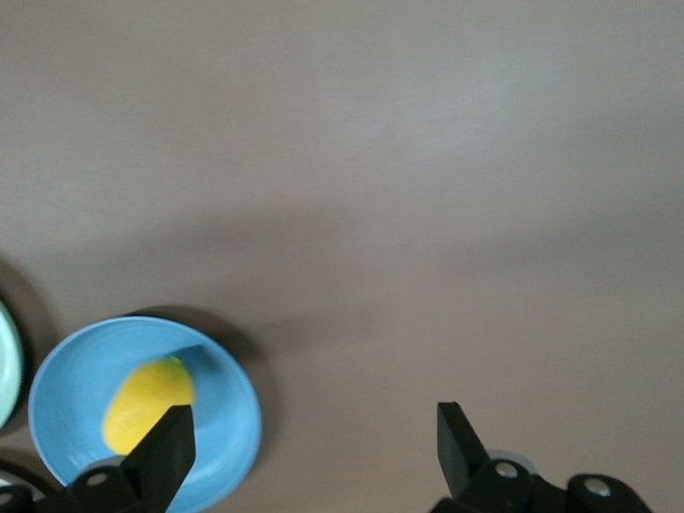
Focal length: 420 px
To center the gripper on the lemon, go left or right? left
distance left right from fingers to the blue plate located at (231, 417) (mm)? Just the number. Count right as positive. -93
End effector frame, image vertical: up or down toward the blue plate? down
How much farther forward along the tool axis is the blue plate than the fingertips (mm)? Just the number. 212
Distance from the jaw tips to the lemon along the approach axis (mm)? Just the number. 161
